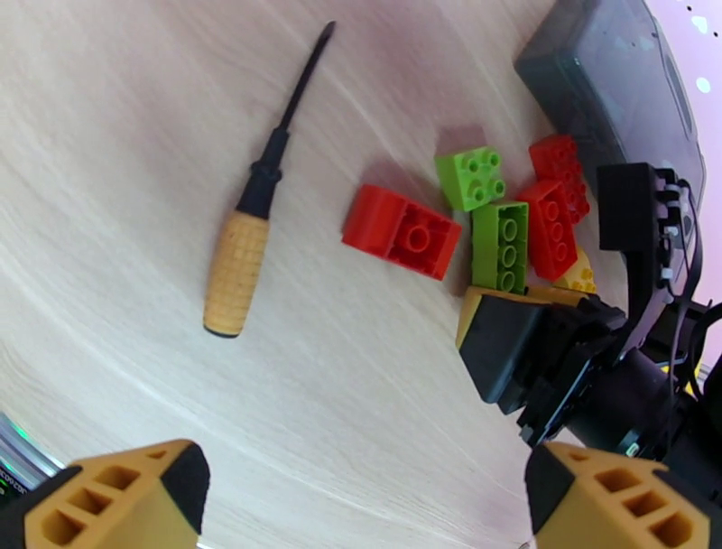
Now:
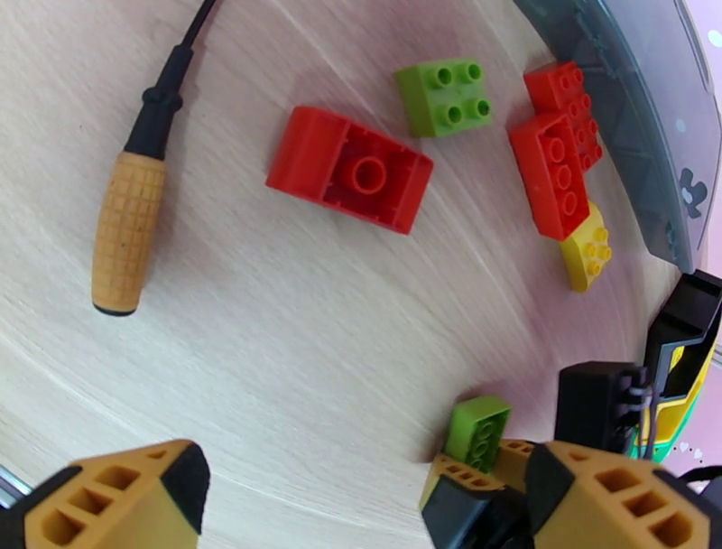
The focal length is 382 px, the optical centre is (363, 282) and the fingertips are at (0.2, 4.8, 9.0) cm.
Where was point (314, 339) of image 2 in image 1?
[366, 357]
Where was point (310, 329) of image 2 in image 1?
[364, 349]
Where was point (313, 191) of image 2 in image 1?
[381, 250]
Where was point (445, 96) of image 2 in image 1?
[472, 179]
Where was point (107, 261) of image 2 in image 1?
[226, 297]
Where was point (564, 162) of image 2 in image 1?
[557, 220]
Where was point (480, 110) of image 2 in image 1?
[497, 189]
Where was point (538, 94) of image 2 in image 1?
[539, 164]
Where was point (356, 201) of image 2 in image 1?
[409, 257]
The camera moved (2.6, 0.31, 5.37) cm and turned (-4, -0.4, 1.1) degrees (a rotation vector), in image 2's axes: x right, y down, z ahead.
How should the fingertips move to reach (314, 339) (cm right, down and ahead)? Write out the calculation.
Same point in image 1: (366, 357)
Lens distortion: small
Without the rotation = (366, 357) rotated by (4, 0.4, -1.1) degrees = (370, 330)
Disparity in x = 370 − 314 = 56 px
Pixels from centre = 370 − 363 = 7 px
Depth = (focal length × move right − pixels from centre × move ahead) / disparity = (382 × 2.6 − 7 × 5.37) / 56 = (993.2 − 37.59) / 56 = 955.61 / 56 = 17.1 cm
Right of the camera = (x − centre x) × depth / focal length = (314 − 363) × 17.1 / 382 = -2.2 cm
Down from the camera = (y − centre y) × depth / focal length = (339 − 282) × 17.1 / 382 = 2.6 cm
Offset = (right, down, depth) − fingertips = (-2.2, 2.6, 17.1) − (0.2, 4.8, 9.0) = (-2.4, -2.2, 8.1) cm
Between the fingers? no
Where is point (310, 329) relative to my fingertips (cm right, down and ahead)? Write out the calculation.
Same point in image 1: (364, 349)
Lens distortion: small
Without the rotation = (364, 349) rotated by (4, 0.4, -1.1) degrees = (368, 322)
Disparity in x = 368 − 310 = 58 px
Pixels from centre = 368 − 363 = 5 px
Depth = (focal length × move right − pixels from centre × move ahead) / disparity = (382 × 2.6 − 5 × 5.37) / 58 = (993.2 − 26.85) / 58 = 966.35 / 58 = 16.7 cm
Right of the camera = (x − centre x) × depth / focal length = (310 − 363) × 16.7 / 382 = -2.3 cm
Down from the camera = (y − centre y) × depth / focal length = (329 − 282) × 16.7 / 382 = 2.1 cm
Offset = (right, down, depth) − fingertips = (-2.3, 2.1, 16.7) − (0.2, 4.8, 9.0) = (-2.5, -2.7, 7.7) cm
Between the fingers? no
